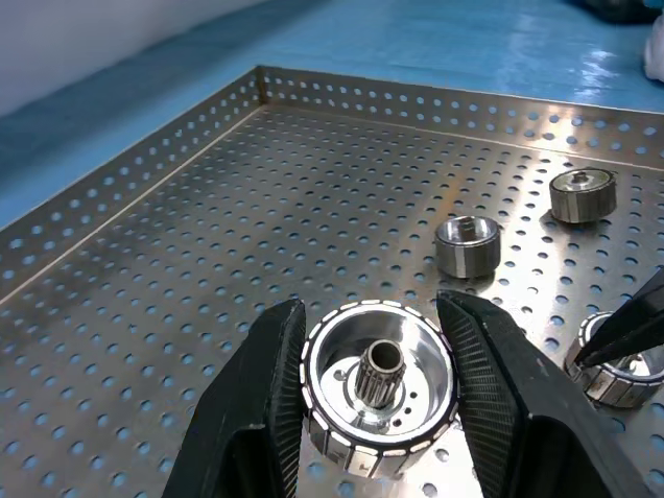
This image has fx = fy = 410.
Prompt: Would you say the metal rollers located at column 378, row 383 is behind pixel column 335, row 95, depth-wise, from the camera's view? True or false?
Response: false

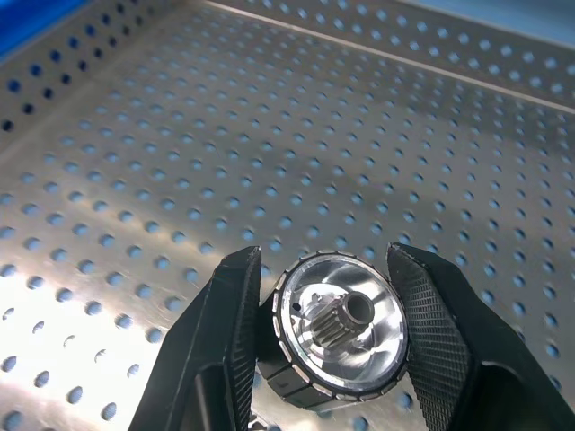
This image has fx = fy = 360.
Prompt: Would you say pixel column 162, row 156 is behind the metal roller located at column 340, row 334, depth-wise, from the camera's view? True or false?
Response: true

